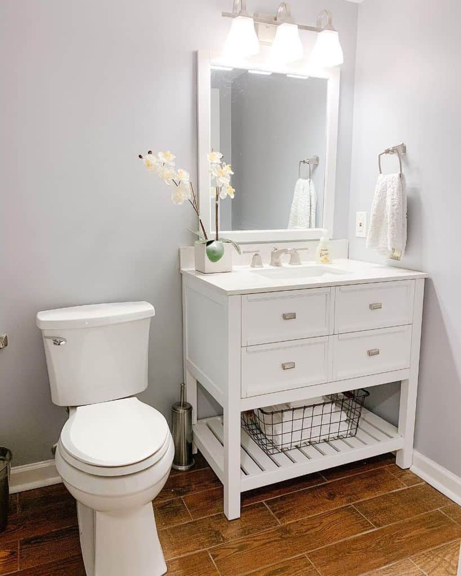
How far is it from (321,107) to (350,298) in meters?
1.02

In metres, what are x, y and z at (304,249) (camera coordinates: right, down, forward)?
(0.37, -0.19, 2.43)

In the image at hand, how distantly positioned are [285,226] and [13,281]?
124 cm

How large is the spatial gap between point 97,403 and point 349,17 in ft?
6.98

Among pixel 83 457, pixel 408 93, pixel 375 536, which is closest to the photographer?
pixel 83 457

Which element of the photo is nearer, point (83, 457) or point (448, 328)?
point (83, 457)

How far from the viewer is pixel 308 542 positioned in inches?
68.4

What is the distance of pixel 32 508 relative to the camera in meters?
1.93

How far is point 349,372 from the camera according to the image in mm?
1991

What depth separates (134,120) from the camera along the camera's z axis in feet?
6.67

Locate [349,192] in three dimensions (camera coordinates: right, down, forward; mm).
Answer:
(616, -493, 2518)

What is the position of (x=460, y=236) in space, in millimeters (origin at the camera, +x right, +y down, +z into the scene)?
(895, -200, 1895)

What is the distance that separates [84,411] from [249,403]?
60cm

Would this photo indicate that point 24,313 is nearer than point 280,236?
Yes

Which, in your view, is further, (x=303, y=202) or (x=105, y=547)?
(x=303, y=202)

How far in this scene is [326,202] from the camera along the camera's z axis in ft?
8.04

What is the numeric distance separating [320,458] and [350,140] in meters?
1.55

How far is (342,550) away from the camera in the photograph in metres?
1.70

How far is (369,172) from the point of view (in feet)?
7.79

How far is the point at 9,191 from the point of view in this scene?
6.16 feet

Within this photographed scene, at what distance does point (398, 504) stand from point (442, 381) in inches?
20.8

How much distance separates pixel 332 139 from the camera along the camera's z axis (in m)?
2.40

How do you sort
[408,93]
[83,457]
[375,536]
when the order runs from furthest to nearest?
[408,93] → [375,536] → [83,457]
